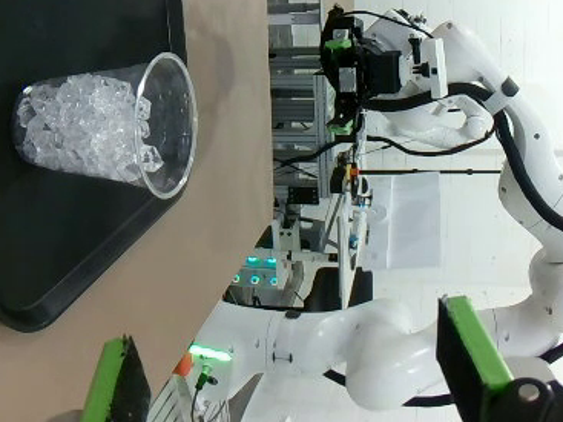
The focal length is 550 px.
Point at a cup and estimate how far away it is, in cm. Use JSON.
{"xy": [120, 125], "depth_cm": 31.9}
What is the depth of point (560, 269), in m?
0.712
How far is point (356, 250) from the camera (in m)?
2.496
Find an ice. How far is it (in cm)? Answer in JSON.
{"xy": [80, 125], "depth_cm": 32.0}
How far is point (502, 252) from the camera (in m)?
3.869
